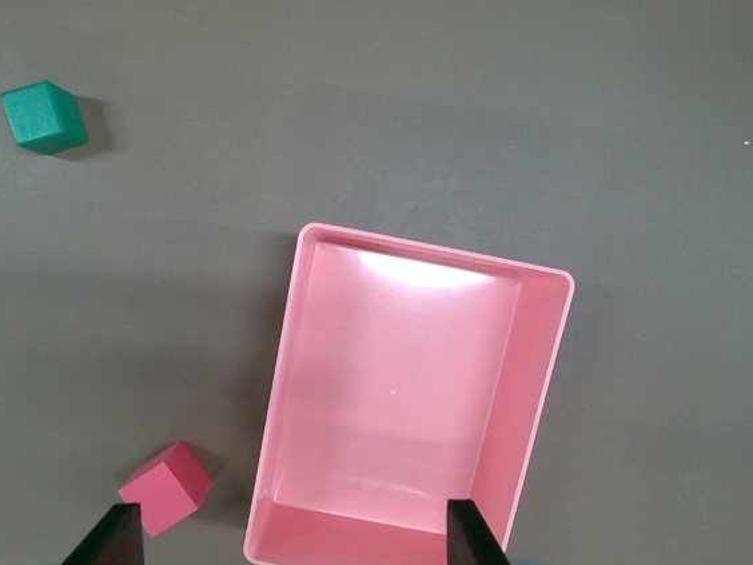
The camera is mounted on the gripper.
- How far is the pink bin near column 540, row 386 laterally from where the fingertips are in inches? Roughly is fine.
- right by 8 inches
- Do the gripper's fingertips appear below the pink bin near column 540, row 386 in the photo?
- yes
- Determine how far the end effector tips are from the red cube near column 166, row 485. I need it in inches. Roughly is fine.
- 15 inches
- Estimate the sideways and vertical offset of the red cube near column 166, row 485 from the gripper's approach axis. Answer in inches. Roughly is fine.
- left by 6 inches / down by 6 inches
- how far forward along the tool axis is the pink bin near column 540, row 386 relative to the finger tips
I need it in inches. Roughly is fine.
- 11 inches
